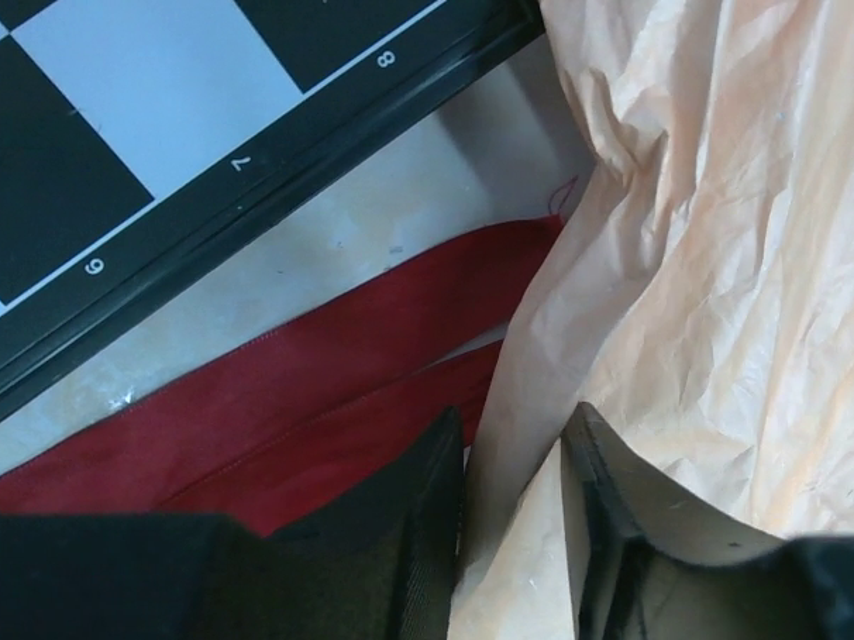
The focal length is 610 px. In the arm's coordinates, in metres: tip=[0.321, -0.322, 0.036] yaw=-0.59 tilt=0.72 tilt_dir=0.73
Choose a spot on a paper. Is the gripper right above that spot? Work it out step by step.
Paper: at (839, 212)
Spot straight below the gripper: (518, 417)
Error right in the picture ≈ 0.081 m
Error up in the picture ≈ 0.050 m
Picture right, in the arm's axes = (cos(yaw), sin(yaw)) = (cos(-0.59), sin(-0.59)) = (0.831, -0.556)
Picture up, in the arm's axes = (-sin(yaw), cos(yaw)) = (0.556, 0.831)
Move = error right × picture right + error up × picture up = 0.081 × (0.831, -0.556) + 0.050 × (0.556, 0.831) = (0.095, -0.003) m
New position = tip + move = (0.321, -0.322) + (0.095, -0.003) = (0.416, -0.325) m
Distance to move = √(0.095² + (-0.003)²) = 0.095 m
Lined up (within 0.02 m)? 0.095 ≥ 0.02, so no
